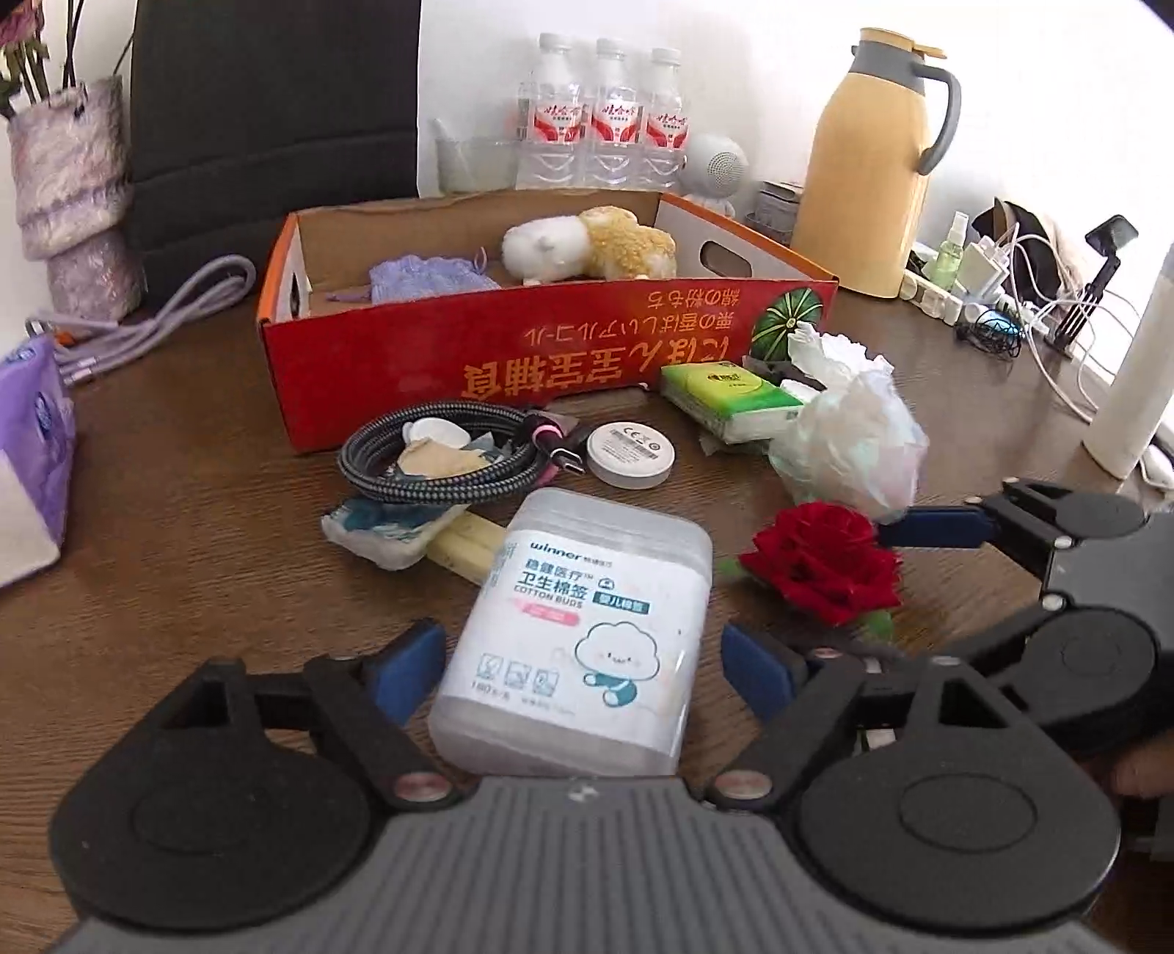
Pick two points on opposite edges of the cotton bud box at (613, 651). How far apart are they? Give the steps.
Actual span ≈ 6.0 cm
Edges: (466, 621), (696, 668)
Span in pixels = √((696 - 466)² + (668 - 621)²) = 235 px
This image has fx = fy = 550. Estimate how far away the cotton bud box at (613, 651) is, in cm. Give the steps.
Depth = focal length × actual span / span in pixels = 550 × 6.0 / 235 = 14.0 cm
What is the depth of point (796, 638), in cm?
19.0
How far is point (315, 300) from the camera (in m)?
0.37
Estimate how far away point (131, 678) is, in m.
0.14
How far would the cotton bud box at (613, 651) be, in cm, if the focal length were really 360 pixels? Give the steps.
Depth = focal length × actual span / span in pixels = 360 × 6.0 / 235 = 9.2 cm
